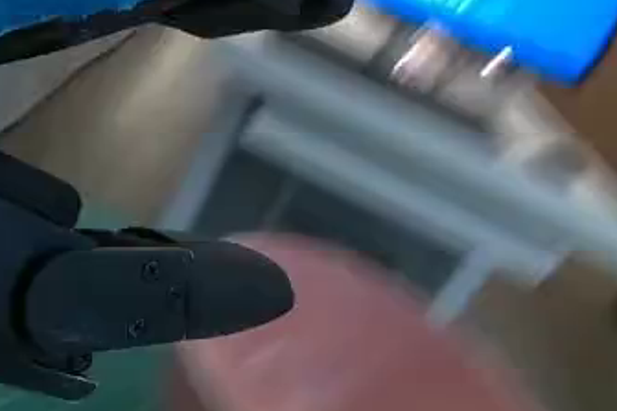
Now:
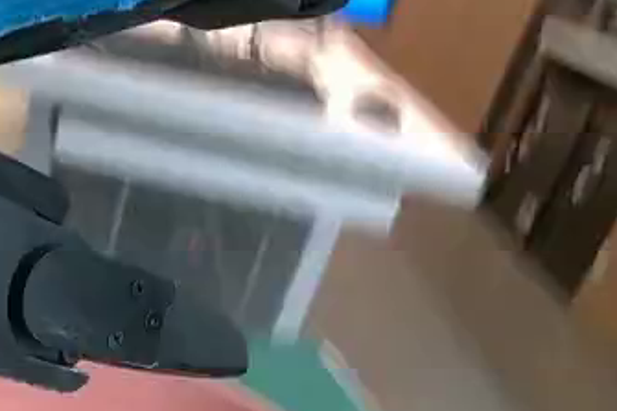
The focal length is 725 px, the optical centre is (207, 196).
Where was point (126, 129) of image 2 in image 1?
[311, 128]
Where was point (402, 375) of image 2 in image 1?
out of view
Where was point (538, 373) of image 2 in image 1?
out of view
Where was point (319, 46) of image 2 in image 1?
[504, 96]
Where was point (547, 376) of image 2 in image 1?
out of view
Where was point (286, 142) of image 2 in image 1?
[458, 174]
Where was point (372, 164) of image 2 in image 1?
[538, 215]
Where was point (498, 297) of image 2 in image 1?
out of view
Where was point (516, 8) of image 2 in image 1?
out of view
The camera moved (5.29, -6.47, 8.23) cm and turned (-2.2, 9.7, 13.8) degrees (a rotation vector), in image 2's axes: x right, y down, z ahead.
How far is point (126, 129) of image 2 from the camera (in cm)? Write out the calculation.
Same point in image 1: (311, 128)
Lens distortion: small
Without the rotation = (311, 128) rotated by (2.2, -9.7, -13.8) degrees = (166, 93)
Shift in x = 166 − 126 = 40 px
Pixels from centre = 166 − 207 = -41 px
Depth = (focal length × move right − pixels from centre × move ahead) ÷ shift = (725 × 5.29 − (-41) × 8.23) ÷ 40 = (3835.25 − (-337.43)) ÷ 40 = 4172.68 ÷ 40 = 104.3 cm
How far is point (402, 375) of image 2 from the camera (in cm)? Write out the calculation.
Same point in image 1: out of view, so can't triangulate
Estimated depth ≈ 187.3 cm
